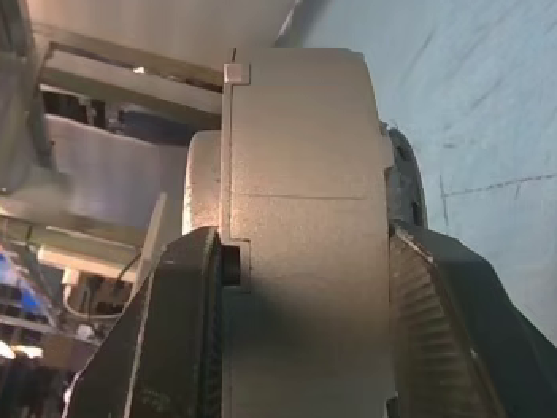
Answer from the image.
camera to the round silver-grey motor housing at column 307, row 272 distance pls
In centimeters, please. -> ~9.4 cm.
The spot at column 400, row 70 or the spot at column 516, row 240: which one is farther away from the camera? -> The spot at column 400, row 70.
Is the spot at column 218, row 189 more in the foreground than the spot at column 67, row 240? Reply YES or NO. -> YES.
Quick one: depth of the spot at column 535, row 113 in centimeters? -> ~23.8 cm.
